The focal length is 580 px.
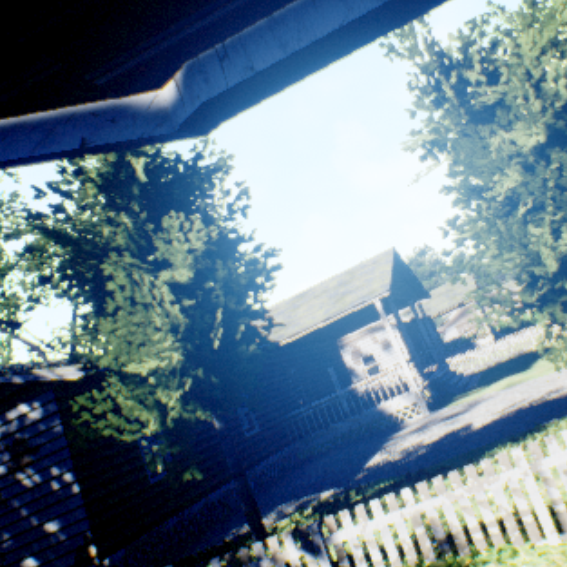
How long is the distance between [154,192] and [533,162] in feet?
21.9

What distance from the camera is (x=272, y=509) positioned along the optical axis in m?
13.8

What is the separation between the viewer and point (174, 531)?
1473cm

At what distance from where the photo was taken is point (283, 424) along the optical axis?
2181 centimetres

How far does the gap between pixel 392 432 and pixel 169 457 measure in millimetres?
7169

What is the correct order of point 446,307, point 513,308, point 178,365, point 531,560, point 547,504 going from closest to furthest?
point 531,560 → point 547,504 → point 513,308 → point 178,365 → point 446,307

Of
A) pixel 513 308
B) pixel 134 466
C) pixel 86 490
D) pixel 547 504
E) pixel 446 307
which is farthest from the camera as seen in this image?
pixel 446 307

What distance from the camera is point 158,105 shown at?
5.62 feet

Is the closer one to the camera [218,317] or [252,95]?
[252,95]

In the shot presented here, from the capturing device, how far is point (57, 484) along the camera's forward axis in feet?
42.1

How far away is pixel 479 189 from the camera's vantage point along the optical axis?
856 cm

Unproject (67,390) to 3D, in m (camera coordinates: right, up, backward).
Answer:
(-4.40, -2.10, -13.38)

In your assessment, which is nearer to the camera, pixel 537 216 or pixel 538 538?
pixel 538 538

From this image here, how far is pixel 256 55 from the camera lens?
152 cm

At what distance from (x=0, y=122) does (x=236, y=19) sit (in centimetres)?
89

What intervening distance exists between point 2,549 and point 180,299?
6.66m

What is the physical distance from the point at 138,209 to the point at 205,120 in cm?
874

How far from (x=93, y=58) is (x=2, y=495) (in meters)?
13.7

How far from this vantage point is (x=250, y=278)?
387 inches

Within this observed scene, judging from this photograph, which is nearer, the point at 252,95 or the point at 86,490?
the point at 252,95

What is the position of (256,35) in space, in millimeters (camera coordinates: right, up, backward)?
(-74, 677, -1522)

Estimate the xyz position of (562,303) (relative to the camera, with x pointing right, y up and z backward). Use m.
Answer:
(4.00, -0.28, -7.94)

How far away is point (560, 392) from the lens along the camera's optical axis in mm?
14613
